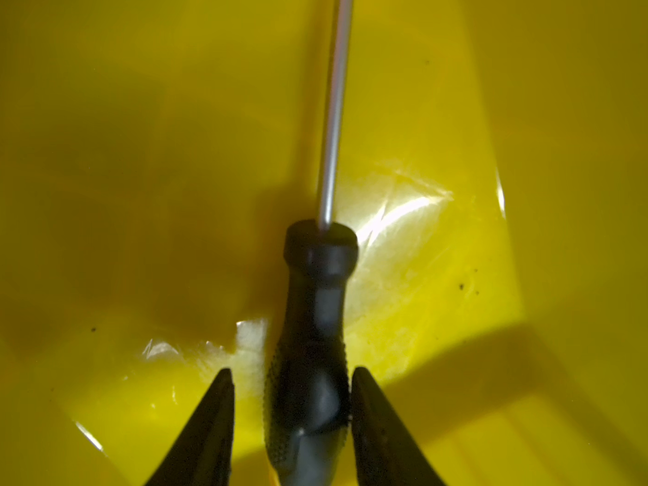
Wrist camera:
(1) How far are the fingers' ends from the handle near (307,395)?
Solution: 0.6 in
